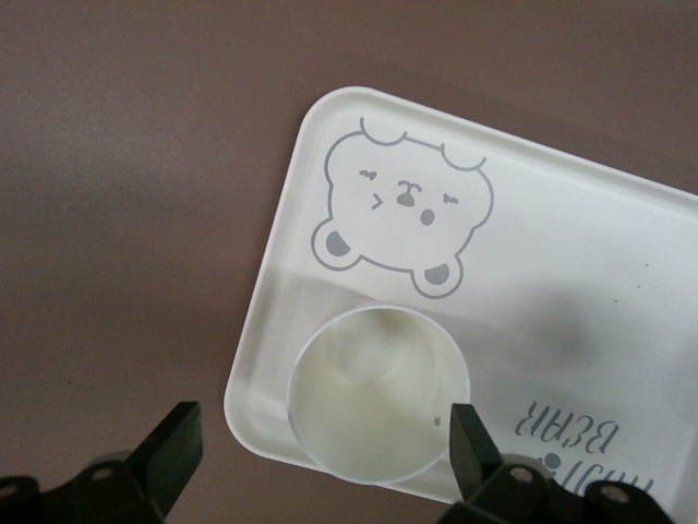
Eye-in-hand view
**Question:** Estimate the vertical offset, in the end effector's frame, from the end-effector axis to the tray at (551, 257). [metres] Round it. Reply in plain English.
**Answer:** The gripper's vertical error to the tray at (551, 257), expressed in its own frame, is 0.06 metres up.

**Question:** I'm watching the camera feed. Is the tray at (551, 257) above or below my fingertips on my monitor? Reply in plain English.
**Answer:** In the picture, the tray at (551, 257) is above the fingertips.

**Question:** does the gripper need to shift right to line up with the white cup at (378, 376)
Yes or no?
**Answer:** Yes.

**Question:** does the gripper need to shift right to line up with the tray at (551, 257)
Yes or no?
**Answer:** Yes.

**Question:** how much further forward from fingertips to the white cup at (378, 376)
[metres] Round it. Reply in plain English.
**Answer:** The axial distance from the jaws to the white cup at (378, 376) is 0.09 metres.

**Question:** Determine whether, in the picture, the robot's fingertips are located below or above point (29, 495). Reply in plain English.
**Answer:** In the picture, the robot's fingertips are above point (29, 495).

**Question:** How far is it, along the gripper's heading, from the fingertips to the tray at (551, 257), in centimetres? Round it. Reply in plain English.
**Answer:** The remaining forward travel before the fingers are even with the tray at (551, 257) is 10 centimetres.

